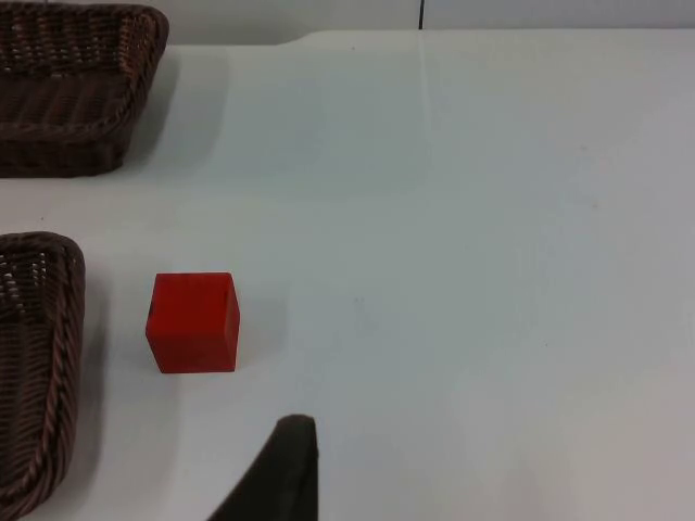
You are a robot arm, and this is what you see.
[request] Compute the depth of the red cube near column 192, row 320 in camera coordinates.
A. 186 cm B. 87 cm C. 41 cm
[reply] C
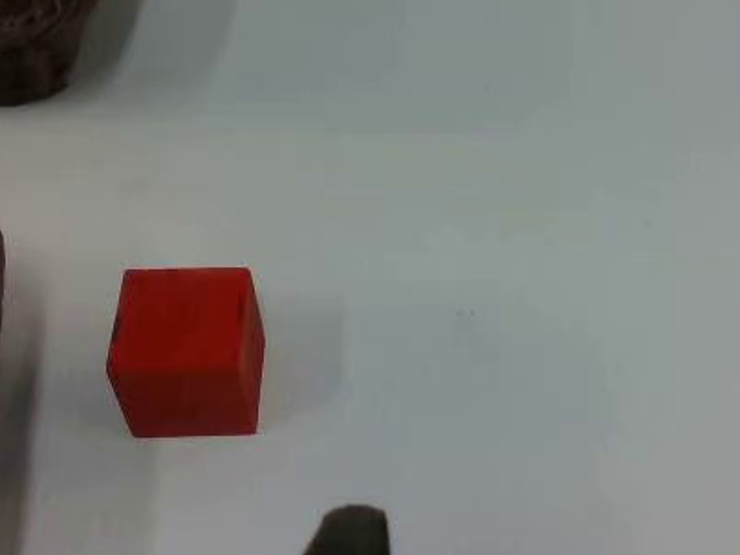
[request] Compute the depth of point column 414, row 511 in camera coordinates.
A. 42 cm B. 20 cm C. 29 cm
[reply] A
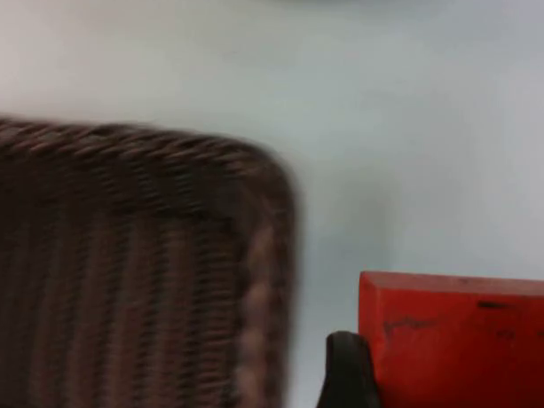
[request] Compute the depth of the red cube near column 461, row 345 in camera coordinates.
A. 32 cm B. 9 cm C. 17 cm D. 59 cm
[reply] B
